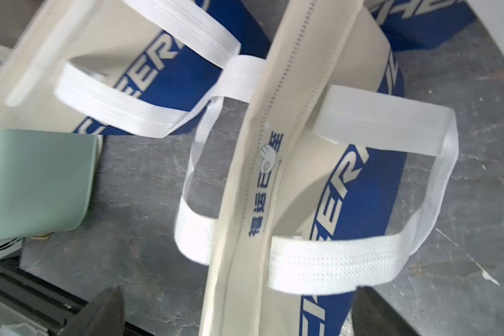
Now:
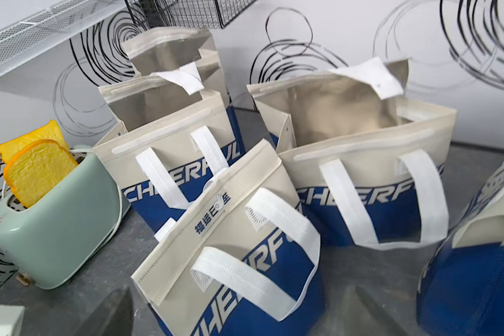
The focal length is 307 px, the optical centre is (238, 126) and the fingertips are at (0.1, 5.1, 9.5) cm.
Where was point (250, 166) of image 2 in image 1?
[301, 55]
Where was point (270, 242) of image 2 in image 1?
[364, 149]
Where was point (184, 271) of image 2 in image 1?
[263, 296]
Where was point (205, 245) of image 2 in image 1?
[273, 237]
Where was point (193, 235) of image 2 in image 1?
[251, 243]
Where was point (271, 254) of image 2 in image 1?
[361, 156]
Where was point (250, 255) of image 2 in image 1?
[332, 177]
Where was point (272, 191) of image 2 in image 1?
[352, 81]
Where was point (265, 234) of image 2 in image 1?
[350, 141]
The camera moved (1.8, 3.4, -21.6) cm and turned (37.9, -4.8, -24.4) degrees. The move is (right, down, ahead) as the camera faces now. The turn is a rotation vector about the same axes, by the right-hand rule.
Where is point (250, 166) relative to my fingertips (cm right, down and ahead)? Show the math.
Same point in image 1: (301, 55)
Lens distortion: small
Without the rotation = (301, 55) rotated by (-37.9, 4.8, 24.4) degrees = (316, 308)
Parallax in y = 308 - 166 = 142 px
Pixels from centre = 308 - 126 = 182 px
Depth = (focal length × move down - pixels from centre × move ahead) / parallax = (307 × 3.4 - 182 × (-21.6)) / 142 = (1043.8 - (-3931.2)) / 142 = 4975 / 142 = 35.0 cm
Right of the camera ≈ 1.4 cm
Down from the camera ≈ 4.3 cm
Offset = (right, down, depth) - fingertips = (1.4, 4.3, 35.0) - (0.1, 5.1, 9.5) = (1.3, -0.8, 25.5) cm
If I closed now, would that point be between the fingertips? no
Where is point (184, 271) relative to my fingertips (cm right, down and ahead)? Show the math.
Same point in image 1: (263, 296)
Lens distortion: small
Without the rotation = (263, 296) rotated by (-37.9, 4.8, 24.4) degrees = (95, 826)
Parallax in y = 826 - 271 = 555 px
Pixels from centre = 826 - 126 = 700 px
Depth = (focal length × move down - pixels from centre × move ahead) / parallax = (307 × 3.4 - 700 × (-21.6)) / 555 = (1043.8 - (-15120)) / 555 = 16163.8 / 555 = 29.1 cm
Right of the camera ≈ -5.1 cm
Down from the camera ≈ 12.8 cm
Offset = (right, down, depth) - fingertips = (-5.1, 12.8, 29.1) - (0.1, 5.1, 9.5) = (-5.2, 7.7, 19.6) cm
If I closed now, would that point be between the fingertips? no
